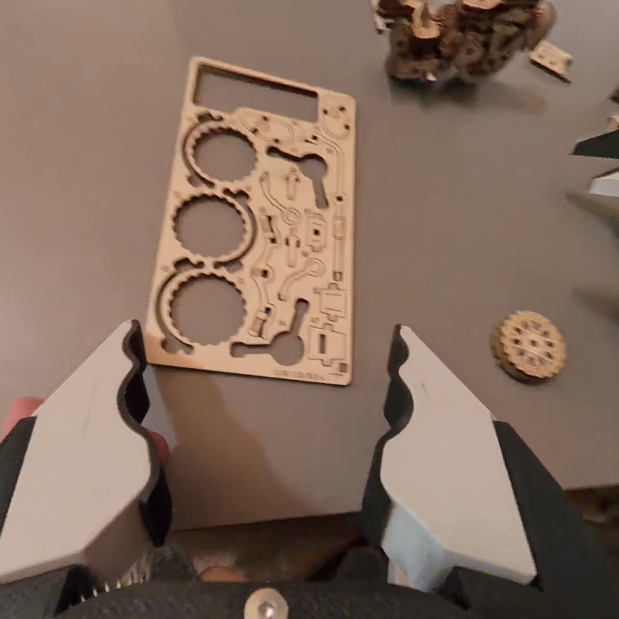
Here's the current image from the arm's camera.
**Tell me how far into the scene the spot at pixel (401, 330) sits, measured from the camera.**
13.0 centimetres

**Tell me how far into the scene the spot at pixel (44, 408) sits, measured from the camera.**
8.1 centimetres

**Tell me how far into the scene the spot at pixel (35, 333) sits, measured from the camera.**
13.9 centimetres

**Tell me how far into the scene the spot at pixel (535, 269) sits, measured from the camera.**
22.5 centimetres

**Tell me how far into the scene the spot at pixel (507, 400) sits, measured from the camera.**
18.9 centimetres

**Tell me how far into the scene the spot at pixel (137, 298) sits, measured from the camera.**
15.6 centimetres

